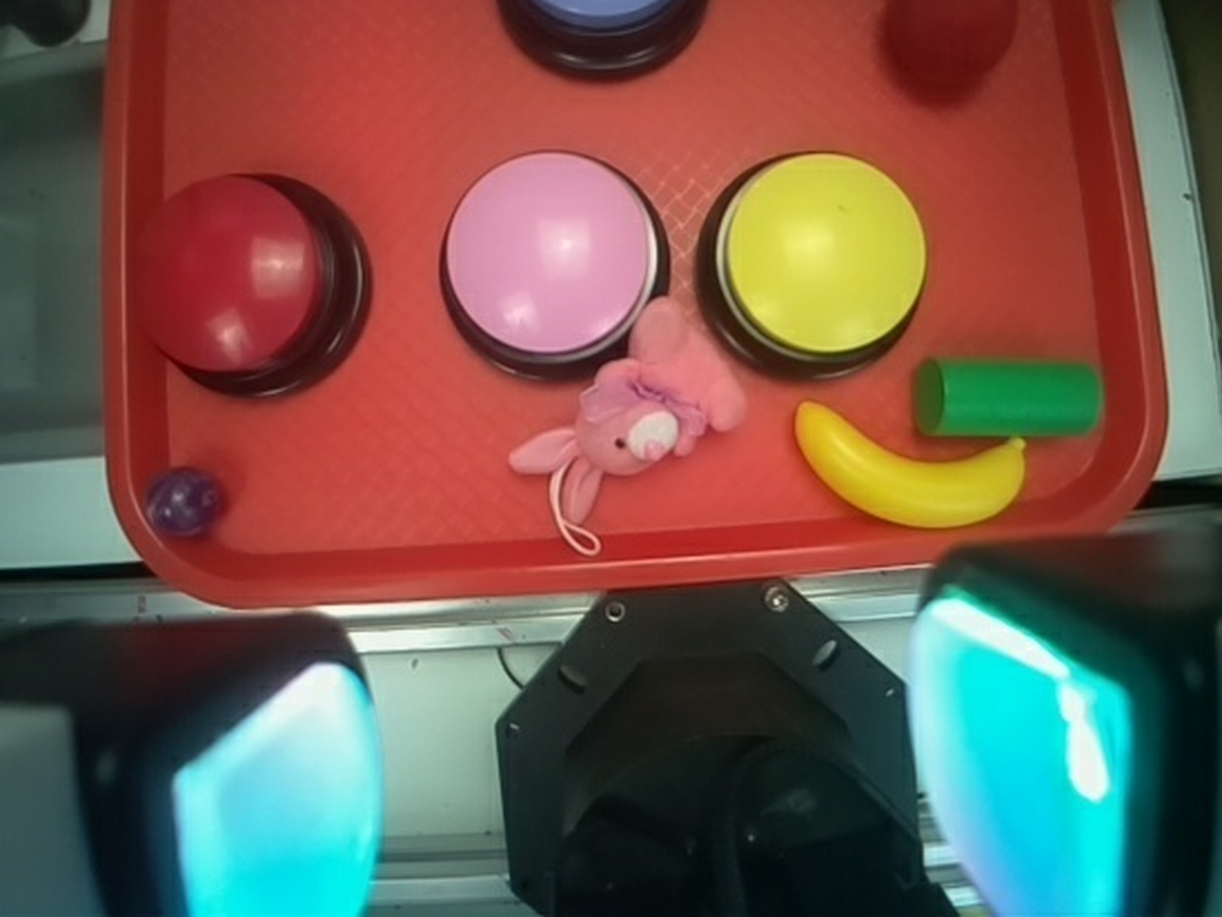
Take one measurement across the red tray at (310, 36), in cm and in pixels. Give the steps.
Actual span ≈ 40.6 cm
Edges: (104, 239), (1138, 189)
Span in pixels = √((1138 − 104)² + (239 − 189)²) = 1035 px
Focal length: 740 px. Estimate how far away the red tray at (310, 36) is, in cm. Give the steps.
Distance = focal length × actual span ÷ span in pixels = 740 × 40.6 ÷ 1035 = 29.0 cm
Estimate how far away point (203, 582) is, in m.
0.265
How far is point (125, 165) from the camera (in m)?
0.271
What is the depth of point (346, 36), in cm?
29.1
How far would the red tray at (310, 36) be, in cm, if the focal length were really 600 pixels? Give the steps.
Distance = focal length × actual span ÷ span in pixels = 600 × 40.6 ÷ 1035 = 23.5 cm
